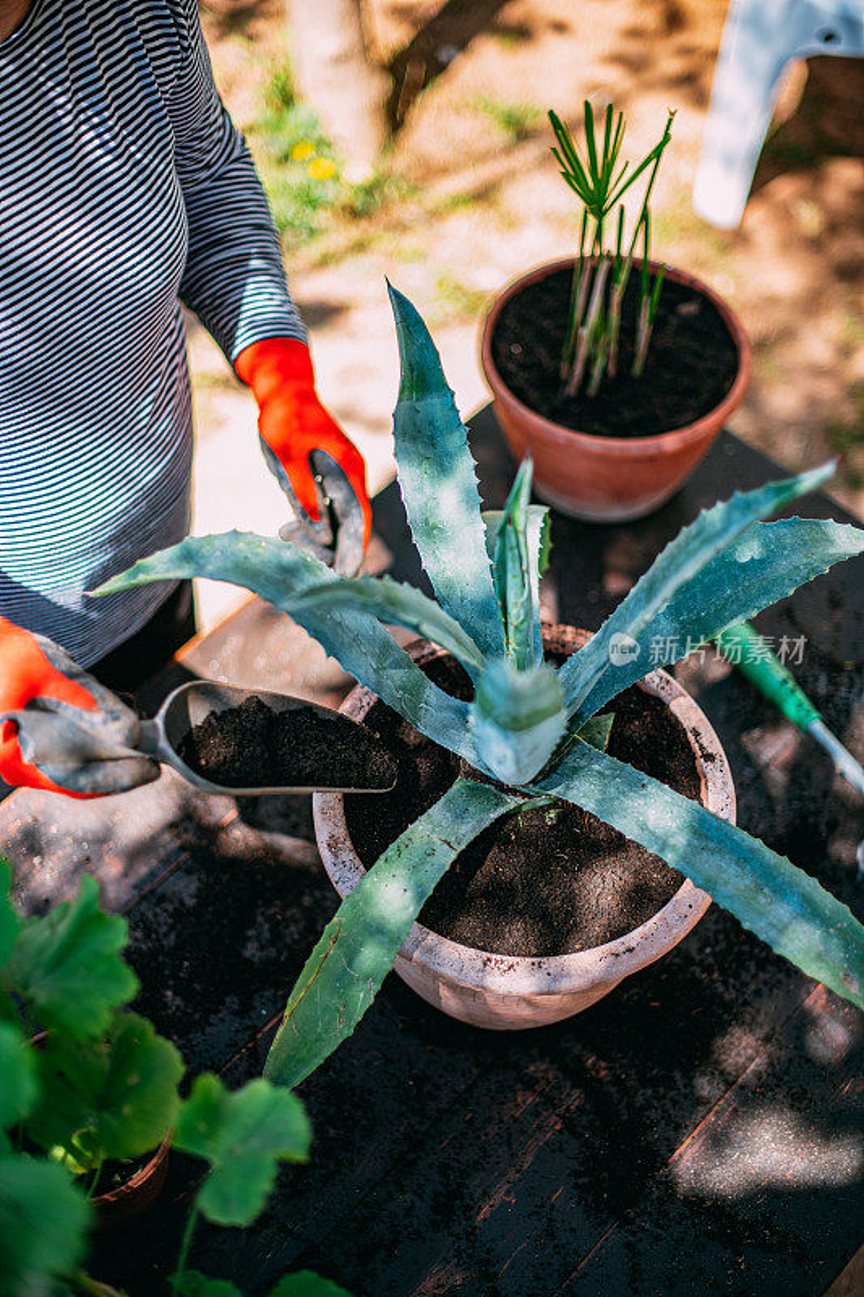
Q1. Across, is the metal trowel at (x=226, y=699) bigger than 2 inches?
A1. yes

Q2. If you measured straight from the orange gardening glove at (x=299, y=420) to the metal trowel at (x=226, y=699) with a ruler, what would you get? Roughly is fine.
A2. 11 inches

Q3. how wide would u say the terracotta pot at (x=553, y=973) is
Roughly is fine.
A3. 10 inches

